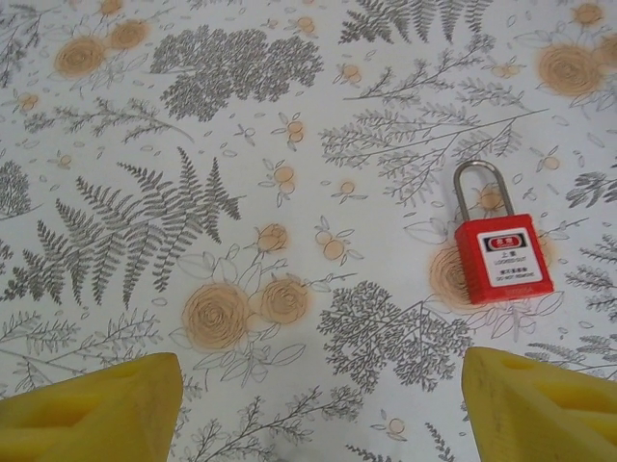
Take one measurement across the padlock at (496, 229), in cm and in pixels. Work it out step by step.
True size: about 4.1 cm
Edges: (456, 239), (531, 221)
Apparent size = sqrt((531 - 456)^2 + (239 - 221)^2) = 77 px
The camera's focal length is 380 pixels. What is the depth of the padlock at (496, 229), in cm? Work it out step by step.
Depth = focal length * true size / apparent size = 380 * 4.1 / 77 = 20.2 cm
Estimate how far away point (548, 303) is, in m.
0.212
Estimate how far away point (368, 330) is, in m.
0.213
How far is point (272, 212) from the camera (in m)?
0.241
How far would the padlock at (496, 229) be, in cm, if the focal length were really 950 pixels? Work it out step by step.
Depth = focal length * true size / apparent size = 950 * 4.1 / 77 = 50.6 cm
